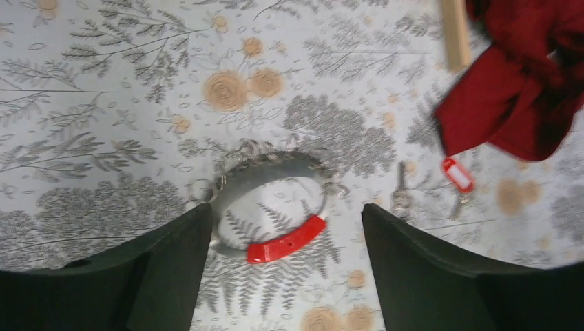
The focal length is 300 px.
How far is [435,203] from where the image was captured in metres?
0.333

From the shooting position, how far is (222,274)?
9.96 inches

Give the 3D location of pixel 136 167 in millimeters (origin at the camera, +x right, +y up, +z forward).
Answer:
(-130, 1, 244)

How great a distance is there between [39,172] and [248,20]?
0.732 feet

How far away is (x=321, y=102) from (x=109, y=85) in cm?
19.3

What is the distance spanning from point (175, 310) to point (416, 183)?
11.46 inches

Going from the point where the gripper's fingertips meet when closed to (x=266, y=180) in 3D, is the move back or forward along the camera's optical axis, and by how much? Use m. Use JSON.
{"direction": "forward", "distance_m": 0.127}

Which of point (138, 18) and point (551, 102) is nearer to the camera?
point (138, 18)

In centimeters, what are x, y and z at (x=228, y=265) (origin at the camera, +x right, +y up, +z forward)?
(-5.6, -8.4, 25.6)

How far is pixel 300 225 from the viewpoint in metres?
0.280

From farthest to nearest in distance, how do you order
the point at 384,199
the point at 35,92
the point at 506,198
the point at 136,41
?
the point at 506,198
the point at 384,199
the point at 136,41
the point at 35,92

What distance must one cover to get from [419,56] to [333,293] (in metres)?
0.290

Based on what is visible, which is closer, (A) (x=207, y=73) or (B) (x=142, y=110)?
(B) (x=142, y=110)

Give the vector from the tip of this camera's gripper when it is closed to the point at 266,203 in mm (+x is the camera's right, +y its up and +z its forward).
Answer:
(-23, -14, 124)

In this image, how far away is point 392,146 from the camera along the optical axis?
32.6 centimetres

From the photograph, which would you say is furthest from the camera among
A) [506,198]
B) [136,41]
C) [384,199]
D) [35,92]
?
[506,198]

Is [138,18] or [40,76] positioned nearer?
[40,76]

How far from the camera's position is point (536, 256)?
1.216 ft

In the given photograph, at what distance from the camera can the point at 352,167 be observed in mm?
307

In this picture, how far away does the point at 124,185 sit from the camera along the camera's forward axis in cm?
23.9

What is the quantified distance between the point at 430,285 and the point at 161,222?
22.1 cm

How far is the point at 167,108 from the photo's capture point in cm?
25.8

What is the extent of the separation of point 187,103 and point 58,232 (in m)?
0.142

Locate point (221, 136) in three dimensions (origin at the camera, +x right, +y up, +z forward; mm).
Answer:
(-65, 29, 269)

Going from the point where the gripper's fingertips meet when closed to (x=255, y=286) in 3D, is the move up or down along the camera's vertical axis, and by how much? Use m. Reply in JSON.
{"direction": "down", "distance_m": 0.085}

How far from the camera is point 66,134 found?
0.760 feet

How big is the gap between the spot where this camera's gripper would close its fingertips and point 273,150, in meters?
0.139
